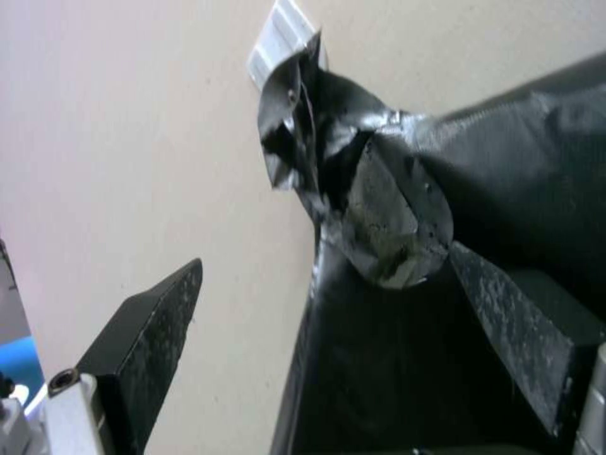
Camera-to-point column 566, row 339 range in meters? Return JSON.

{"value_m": 0.072}

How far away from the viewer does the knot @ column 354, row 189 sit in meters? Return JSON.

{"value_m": 0.135}

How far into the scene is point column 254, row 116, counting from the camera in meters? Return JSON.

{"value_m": 0.209}

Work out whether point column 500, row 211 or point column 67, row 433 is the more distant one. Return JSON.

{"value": "point column 500, row 211"}

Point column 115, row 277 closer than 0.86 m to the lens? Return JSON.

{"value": true}

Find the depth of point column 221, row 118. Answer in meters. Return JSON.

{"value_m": 0.227}

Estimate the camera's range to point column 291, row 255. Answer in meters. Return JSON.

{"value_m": 0.200}

